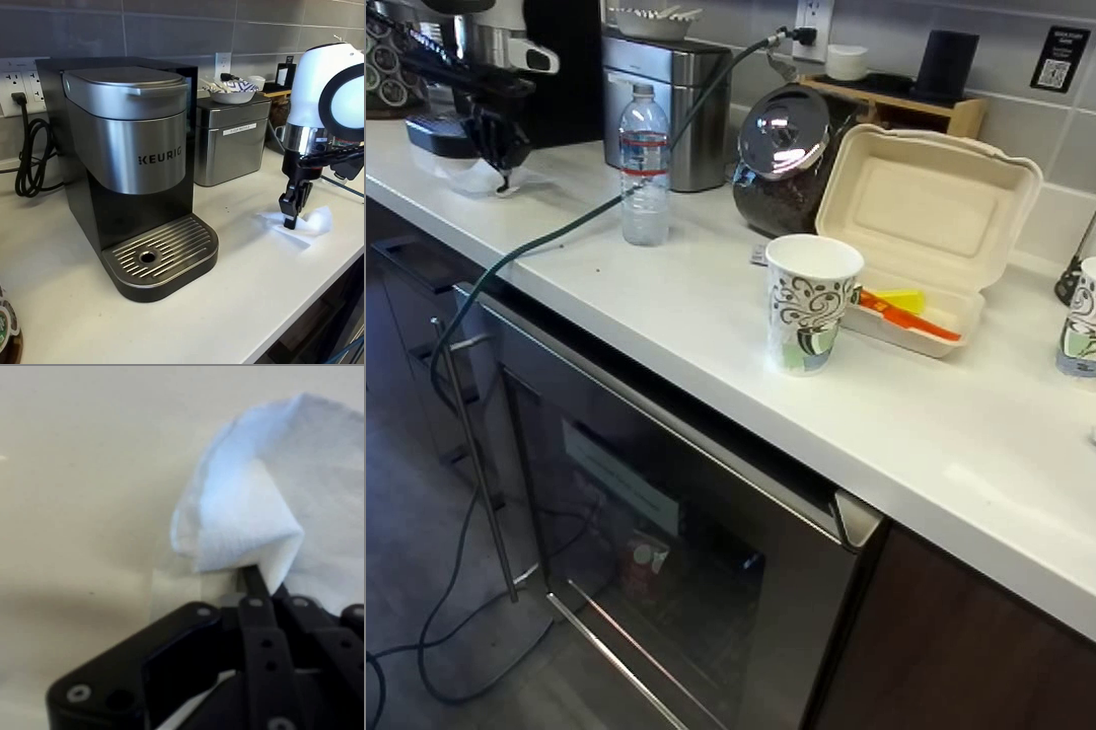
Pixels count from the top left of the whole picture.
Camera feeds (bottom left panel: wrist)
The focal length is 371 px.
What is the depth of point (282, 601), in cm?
13.2
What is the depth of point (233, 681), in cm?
9.2
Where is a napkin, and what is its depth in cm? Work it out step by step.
Pixel: (346, 477)
Opposite edges: (276, 588), (343, 405)
Span in the image = √((343 - 276)² + (588 - 405)²) = 195 px
True span ≈ 8.0 cm
Distance = focal length × true span / span in the image = 371 × 8.0 / 195 = 15.2 cm
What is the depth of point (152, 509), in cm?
16.2
